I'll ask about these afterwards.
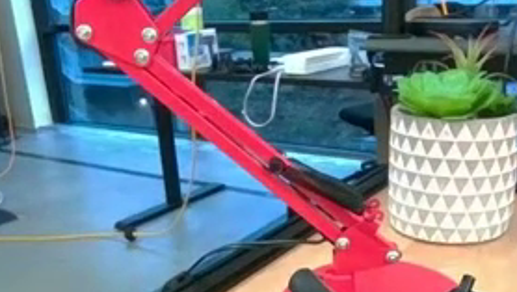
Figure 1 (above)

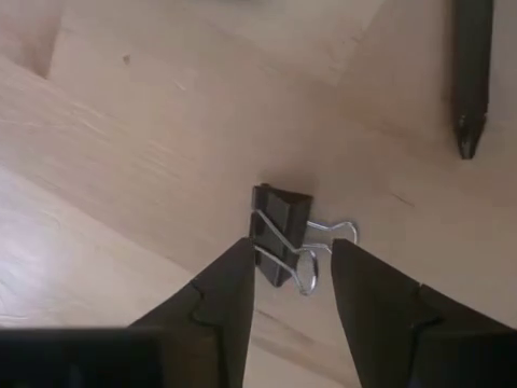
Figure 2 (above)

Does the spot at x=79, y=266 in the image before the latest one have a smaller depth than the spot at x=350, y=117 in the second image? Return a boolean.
False
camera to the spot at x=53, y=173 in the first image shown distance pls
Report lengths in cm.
410.2
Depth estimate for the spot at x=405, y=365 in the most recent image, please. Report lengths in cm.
6.6
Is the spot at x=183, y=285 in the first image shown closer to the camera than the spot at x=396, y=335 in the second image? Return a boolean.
False
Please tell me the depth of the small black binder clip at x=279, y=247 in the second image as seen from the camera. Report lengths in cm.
12.6
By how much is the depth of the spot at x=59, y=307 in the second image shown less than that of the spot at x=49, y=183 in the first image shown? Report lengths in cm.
369.2
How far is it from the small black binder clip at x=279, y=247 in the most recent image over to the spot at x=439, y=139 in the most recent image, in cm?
6.4
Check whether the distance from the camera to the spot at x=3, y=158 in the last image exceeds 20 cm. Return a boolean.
False
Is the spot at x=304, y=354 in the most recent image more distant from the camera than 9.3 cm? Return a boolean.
True
